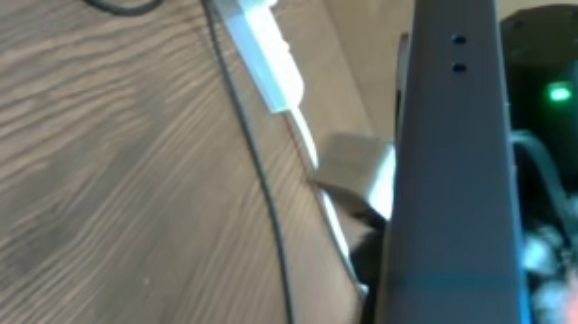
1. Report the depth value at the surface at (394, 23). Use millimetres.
890 mm
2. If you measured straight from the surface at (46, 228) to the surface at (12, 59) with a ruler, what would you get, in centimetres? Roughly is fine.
9 cm
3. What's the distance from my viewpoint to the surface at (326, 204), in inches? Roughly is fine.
26 in
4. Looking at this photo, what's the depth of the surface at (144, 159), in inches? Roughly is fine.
16 in
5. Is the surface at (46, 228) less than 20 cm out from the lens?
no
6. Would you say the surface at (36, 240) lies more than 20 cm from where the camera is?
yes
